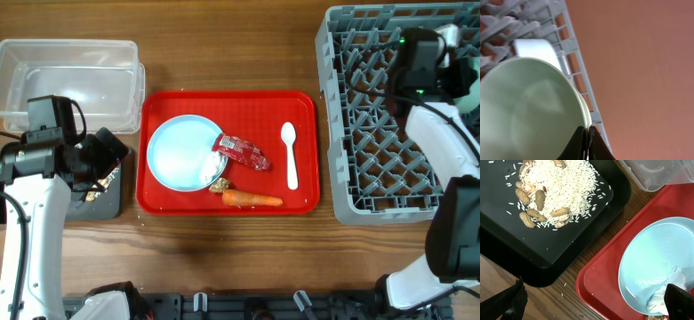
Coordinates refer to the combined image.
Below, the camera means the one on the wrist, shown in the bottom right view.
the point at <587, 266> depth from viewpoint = 22.6 centimetres
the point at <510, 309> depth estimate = 8.3 centimetres
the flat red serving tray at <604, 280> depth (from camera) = 25.1 centimetres
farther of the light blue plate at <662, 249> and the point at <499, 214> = the light blue plate at <662, 249>
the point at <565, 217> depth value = 21.1 centimetres
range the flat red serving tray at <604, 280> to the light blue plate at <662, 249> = 11.7 centimetres
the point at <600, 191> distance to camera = 21.5 centimetres
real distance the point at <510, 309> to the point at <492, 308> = 1.6 centimetres
